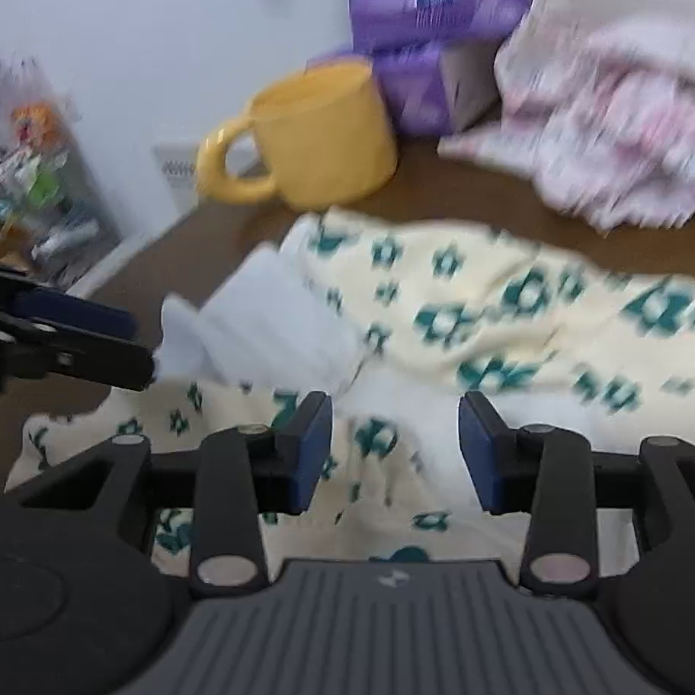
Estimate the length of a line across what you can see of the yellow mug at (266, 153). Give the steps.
Actual size ≈ 14.2 cm
Opposite edges: (197, 174), (388, 118)
Size in pixels = √((388 − 197)² + (174 − 118)²) = 199 px
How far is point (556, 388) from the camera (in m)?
0.215
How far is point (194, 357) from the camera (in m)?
0.279
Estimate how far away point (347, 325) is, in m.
0.263
